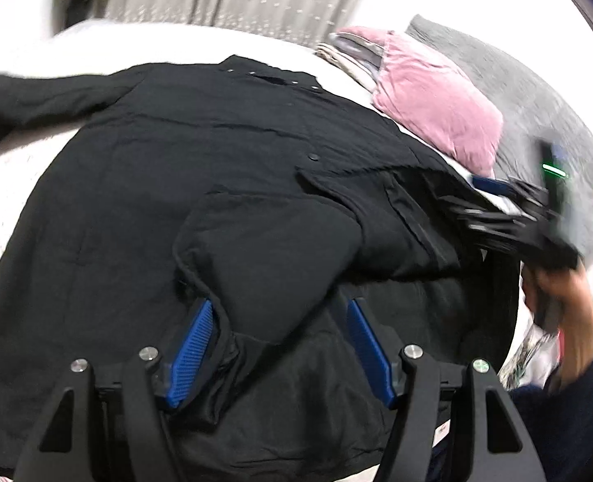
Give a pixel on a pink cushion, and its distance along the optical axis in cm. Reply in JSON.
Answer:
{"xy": [437, 103], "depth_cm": 72.5}

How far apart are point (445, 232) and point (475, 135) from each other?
823mm

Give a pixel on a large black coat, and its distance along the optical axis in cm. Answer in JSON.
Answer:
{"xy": [174, 177], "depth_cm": 23.1}

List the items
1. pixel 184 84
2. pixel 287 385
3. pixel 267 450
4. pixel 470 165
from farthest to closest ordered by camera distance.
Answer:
pixel 470 165 → pixel 184 84 → pixel 287 385 → pixel 267 450

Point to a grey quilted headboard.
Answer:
(536, 95)

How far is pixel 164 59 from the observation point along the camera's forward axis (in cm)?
50.3

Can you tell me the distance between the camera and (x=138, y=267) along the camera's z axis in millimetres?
165

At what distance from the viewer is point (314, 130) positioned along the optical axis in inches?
14.95

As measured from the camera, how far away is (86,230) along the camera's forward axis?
0.514 ft

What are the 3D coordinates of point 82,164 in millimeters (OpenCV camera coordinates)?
(-222, -81, 185)

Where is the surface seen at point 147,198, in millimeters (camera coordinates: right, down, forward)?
(-136, -40, 203)

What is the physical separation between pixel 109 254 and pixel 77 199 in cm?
7.3

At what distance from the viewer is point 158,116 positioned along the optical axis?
266 millimetres

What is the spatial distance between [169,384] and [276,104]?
0.45 metres

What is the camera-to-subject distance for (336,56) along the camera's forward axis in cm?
105.4

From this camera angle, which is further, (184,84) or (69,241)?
(184,84)

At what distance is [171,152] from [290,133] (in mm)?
174

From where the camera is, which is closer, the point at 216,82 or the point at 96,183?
the point at 96,183

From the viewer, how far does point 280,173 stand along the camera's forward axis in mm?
288

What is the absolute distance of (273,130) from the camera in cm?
33.8
